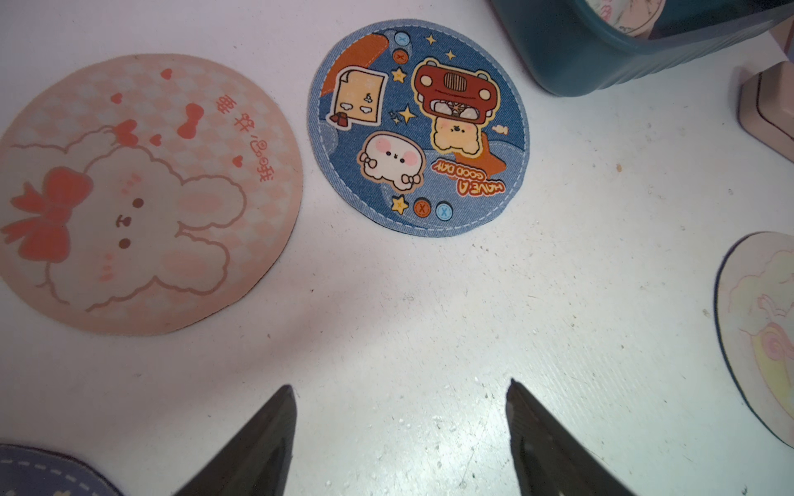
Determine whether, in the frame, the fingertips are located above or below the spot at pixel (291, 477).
Above
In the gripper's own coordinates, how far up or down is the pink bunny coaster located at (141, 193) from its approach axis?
Up by 3.5 cm
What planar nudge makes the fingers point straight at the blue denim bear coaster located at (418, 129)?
Right by 1.7 cm, up by 6.4 cm
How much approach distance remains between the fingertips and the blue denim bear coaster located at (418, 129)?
Approximately 17.4 cm
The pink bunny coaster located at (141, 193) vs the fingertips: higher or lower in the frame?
Higher
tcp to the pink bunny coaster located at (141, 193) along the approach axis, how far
Approximately 11.0 cm
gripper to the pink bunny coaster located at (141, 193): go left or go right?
Left
